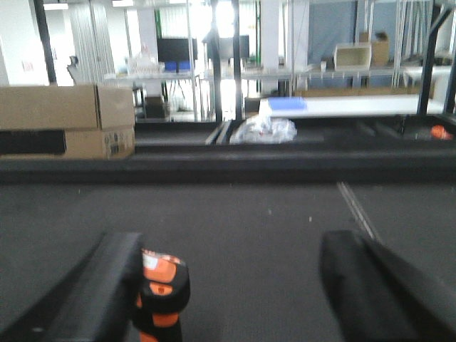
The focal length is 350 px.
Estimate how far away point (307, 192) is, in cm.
91.8
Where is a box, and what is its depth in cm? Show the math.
Position in the image: (86, 107)
Endpoints: (67, 87), (67, 129)
Size in pixels = 129 - 87 = 42 px
Physical size ≈ 12.1 cm
Depth = focal length * physical size / size in pixels = 350 * 12.1 / 42 = 100.8 cm
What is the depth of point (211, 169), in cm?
99.9
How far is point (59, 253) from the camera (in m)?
0.705
